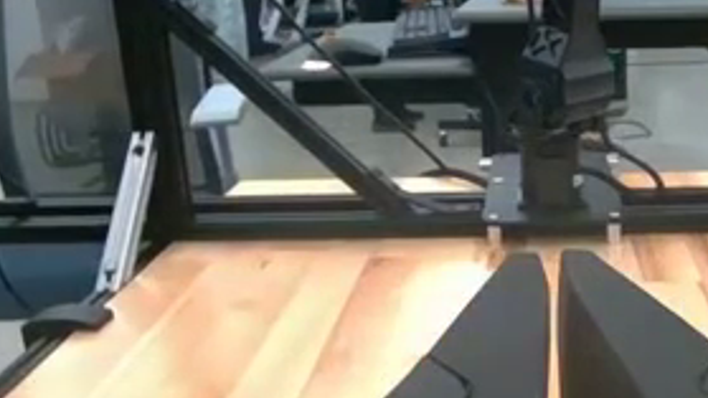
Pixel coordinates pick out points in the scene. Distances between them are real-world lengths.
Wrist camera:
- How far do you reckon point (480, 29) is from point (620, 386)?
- 123.3 cm
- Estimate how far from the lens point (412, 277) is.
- 68.3 cm
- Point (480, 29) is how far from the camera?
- 126.0 cm
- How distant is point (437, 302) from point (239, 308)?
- 15.4 cm
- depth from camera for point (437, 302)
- 63.3 cm
